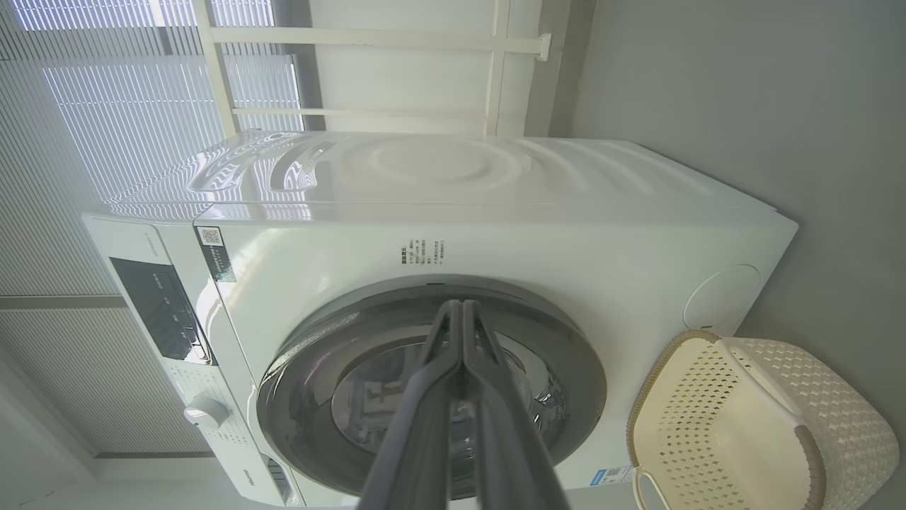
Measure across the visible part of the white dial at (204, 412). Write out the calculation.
Actual size ≈ 5.2 cm
Endpoints: (189, 403), (222, 423)
Apparent size = √((222 - 189)² + (423 - 403)²) = 39 px
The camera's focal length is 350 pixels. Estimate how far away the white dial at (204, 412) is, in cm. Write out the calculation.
Depth = focal length · actual size / apparent size = 350 · 5.2 / 39 = 46.7 cm
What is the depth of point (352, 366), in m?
0.444
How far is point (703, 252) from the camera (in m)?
0.408
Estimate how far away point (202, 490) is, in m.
2.129
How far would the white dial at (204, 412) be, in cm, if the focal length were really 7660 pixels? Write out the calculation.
Depth = focal length · actual size / apparent size = 7660 · 5.2 / 39 = 1021.3 cm
